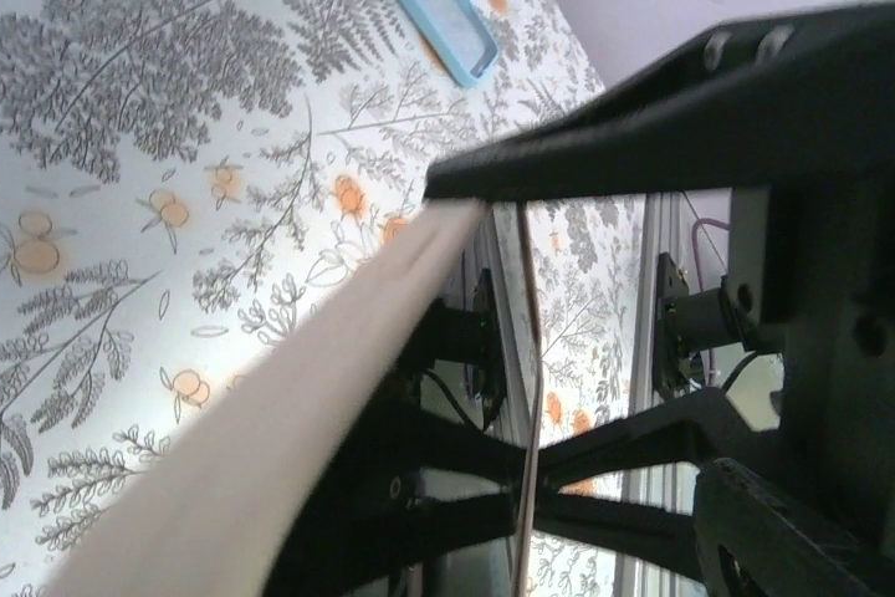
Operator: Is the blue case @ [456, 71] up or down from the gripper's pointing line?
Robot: up
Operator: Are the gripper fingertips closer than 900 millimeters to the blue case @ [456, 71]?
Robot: yes
